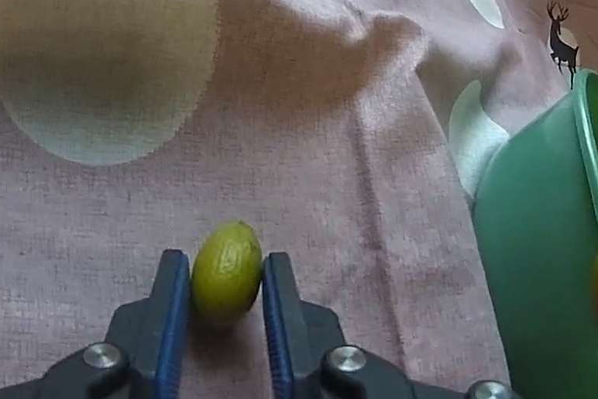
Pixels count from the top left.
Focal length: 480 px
Can u tell how long the small yellow-green fruit located at column 228, row 262 is
[1] 1 centimeter [2] 3 centimeters
Answer: [2]
If you measured straight from the bowl located at column 541, row 216 to the small yellow-green fruit located at column 228, row 262 with a ruler, what would you get?
[1] 12 centimeters [2] 8 centimeters
Answer: [1]
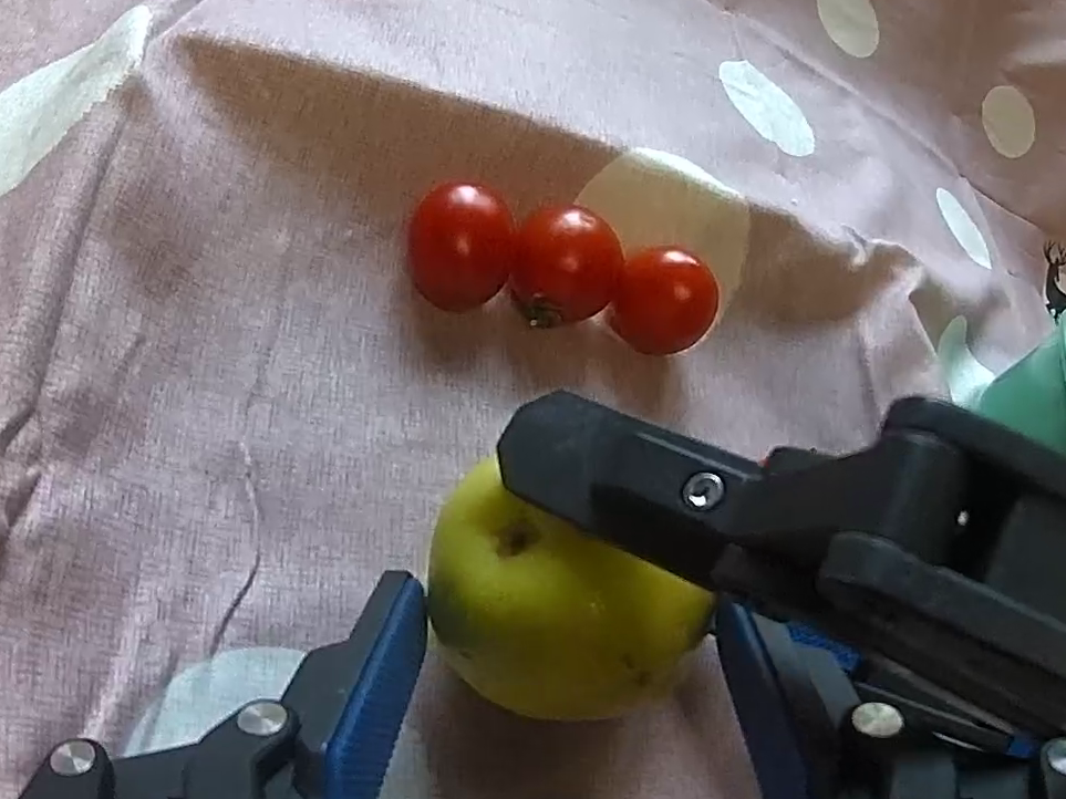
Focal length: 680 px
If you measured straight from the red cherry tomato located at column 459, row 230 to the pink spotted cloth located at column 79, row 395 with a ruler, what would you get?
[1] 9 centimeters [2] 17 centimeters
Answer: [1]
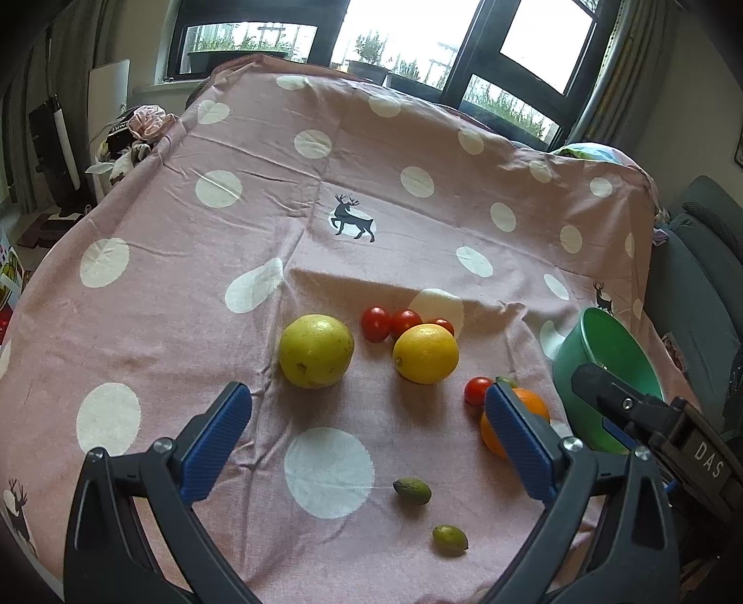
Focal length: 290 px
If you measured straight from the orange located at column 532, row 401 to the bowl located at column 599, row 340 with a ruler, what would you get?
[1] 23 centimeters [2] 6 centimeters [3] 11 centimeters [4] 44 centimeters
Answer: [1]
